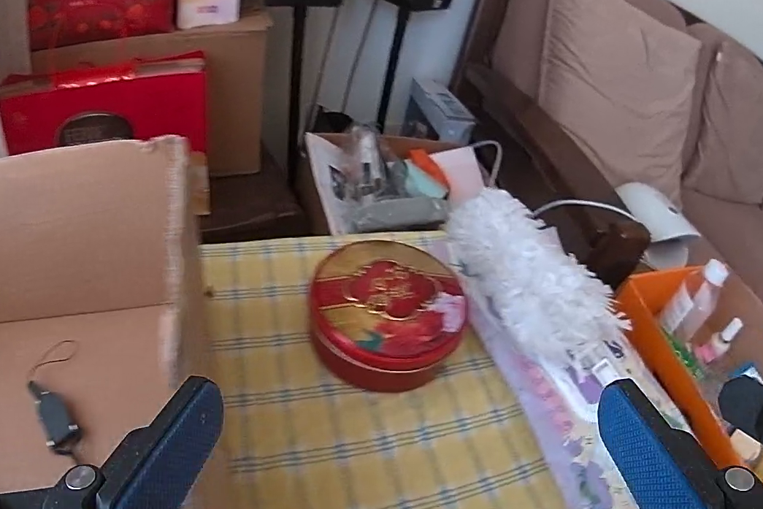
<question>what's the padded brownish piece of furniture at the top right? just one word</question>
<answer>sofa</answer>
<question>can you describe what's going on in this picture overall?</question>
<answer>it's a cluttered room seen from just behind two blue gripper pads, with a yellow checked cloth covering the surface in the middle. a decorated tin, a fluffy white duster-like thing and an open cardboard box sit around it. there are more boxes in the back and a brownish sofa with cushions on the right.</answer>
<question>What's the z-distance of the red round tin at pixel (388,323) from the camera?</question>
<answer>roughly 28.8 cm</answer>
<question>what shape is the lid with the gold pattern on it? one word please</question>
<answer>round</answer>
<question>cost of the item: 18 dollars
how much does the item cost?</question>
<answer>the item costs 18 dollars.</answer>
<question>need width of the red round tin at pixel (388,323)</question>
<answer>roughly 10.8 cm</answer>
